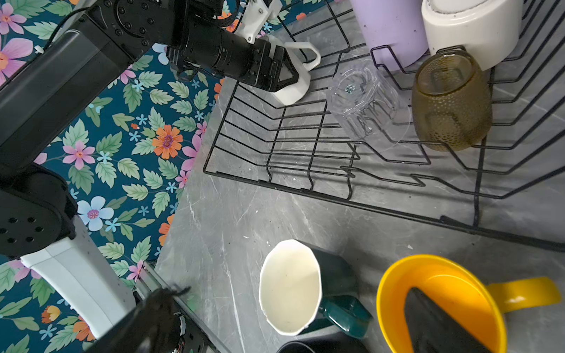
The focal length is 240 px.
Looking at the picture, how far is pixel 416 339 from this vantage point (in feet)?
0.283

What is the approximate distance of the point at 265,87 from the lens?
37.9cm

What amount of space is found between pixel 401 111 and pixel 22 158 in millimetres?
430

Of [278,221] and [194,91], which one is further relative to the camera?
[194,91]

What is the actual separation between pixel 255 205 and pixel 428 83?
36.2 centimetres

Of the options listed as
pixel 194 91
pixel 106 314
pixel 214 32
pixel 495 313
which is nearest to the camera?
pixel 495 313

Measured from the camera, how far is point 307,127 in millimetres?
451

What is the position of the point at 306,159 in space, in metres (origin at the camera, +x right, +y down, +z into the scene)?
(0.046, -0.031, 0.439)

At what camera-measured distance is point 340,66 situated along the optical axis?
0.455 meters

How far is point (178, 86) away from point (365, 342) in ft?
2.704

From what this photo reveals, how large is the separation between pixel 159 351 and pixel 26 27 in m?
0.816

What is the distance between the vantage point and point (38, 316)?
0.603 m

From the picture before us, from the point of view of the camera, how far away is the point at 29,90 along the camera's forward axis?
23.6 cm

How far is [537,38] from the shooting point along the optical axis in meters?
0.259

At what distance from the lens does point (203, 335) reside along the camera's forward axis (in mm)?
464

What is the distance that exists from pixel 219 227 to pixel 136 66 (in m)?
0.538

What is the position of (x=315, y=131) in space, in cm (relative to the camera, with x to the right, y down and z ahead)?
(6.4, -8.2, 44.4)

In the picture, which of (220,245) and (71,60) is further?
(220,245)

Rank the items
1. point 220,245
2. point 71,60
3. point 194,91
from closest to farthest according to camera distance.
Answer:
point 71,60
point 220,245
point 194,91

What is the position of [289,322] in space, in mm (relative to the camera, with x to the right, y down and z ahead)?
(8, 141, 252)

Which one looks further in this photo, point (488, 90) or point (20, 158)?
point (20, 158)

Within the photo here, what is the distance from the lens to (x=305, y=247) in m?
0.251

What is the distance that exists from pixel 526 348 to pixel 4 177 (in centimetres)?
51.4
